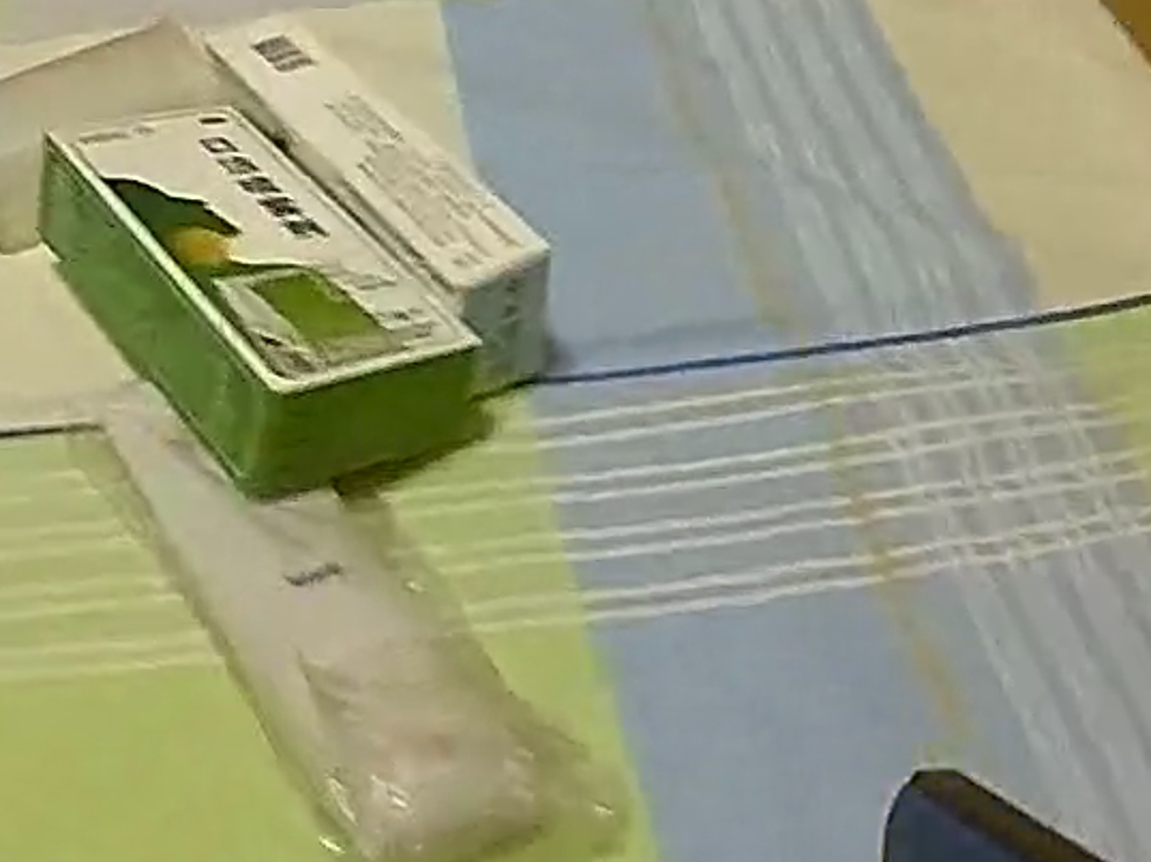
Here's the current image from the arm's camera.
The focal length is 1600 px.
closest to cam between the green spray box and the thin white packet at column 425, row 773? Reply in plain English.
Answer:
Closer: the thin white packet
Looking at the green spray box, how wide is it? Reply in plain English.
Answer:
63 millimeters
